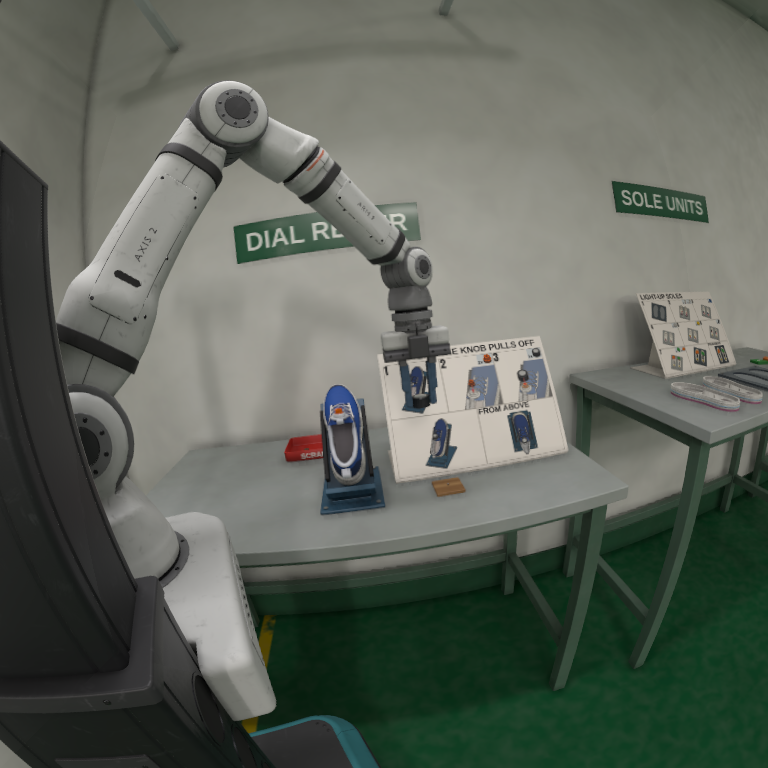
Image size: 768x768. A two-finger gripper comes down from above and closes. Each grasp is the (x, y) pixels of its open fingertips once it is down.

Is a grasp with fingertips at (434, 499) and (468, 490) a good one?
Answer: No

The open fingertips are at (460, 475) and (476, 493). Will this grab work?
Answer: No

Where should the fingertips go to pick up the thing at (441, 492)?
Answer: [[428, 491], [466, 484]]

